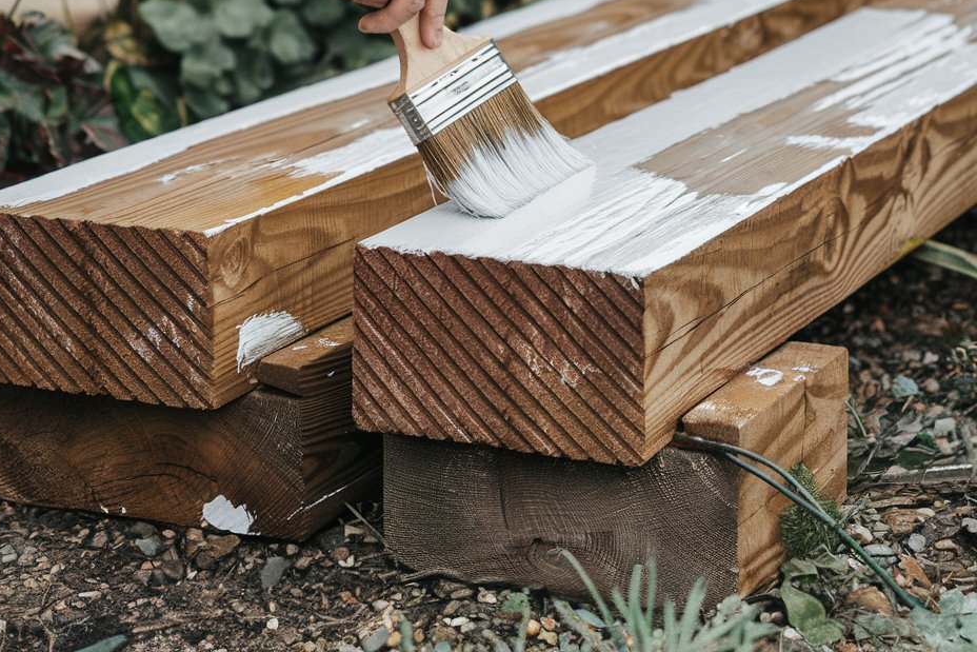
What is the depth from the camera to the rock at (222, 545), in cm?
208.0
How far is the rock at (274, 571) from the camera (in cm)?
201.0
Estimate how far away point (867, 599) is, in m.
1.853
